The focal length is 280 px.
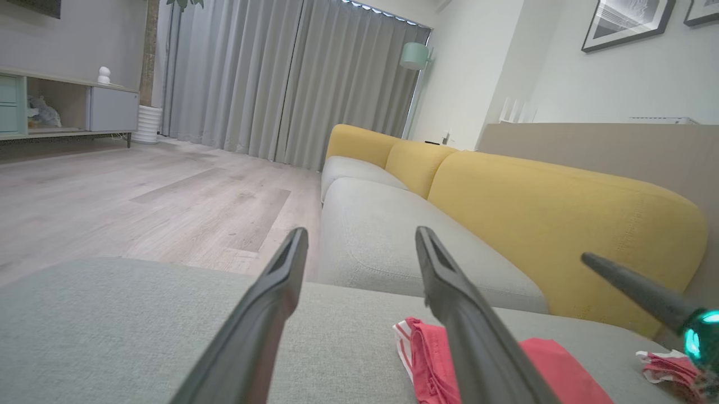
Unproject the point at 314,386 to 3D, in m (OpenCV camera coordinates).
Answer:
(-0.039, 0.152, 0.237)

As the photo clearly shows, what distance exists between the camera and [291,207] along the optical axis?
1.897 m

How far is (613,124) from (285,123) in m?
3.167

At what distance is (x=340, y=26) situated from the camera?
3.178m

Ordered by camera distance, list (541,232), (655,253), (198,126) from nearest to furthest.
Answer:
1. (655,253)
2. (541,232)
3. (198,126)

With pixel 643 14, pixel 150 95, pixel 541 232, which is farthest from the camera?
pixel 150 95

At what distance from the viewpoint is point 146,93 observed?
255.4cm

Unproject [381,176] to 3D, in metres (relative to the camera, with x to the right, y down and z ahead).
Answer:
(0.165, -0.276, 2.005)

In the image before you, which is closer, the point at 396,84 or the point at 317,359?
the point at 317,359

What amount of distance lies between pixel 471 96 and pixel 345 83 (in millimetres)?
1818

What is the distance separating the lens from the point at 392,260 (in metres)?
0.637

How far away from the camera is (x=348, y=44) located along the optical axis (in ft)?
10.639

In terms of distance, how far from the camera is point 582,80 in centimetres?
143.5

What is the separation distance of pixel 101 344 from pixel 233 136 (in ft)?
11.726

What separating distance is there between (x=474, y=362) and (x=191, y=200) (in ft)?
5.953

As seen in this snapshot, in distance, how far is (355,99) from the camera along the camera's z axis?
343.4 centimetres

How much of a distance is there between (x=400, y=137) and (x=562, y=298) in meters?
3.179

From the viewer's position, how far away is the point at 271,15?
305.3cm

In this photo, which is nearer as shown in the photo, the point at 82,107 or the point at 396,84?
the point at 82,107

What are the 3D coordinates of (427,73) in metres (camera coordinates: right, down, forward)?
(0.796, -1.653, 3.182)

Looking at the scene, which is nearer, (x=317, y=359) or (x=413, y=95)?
(x=317, y=359)

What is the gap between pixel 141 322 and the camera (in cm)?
26.2

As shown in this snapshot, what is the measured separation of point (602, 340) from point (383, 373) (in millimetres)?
451
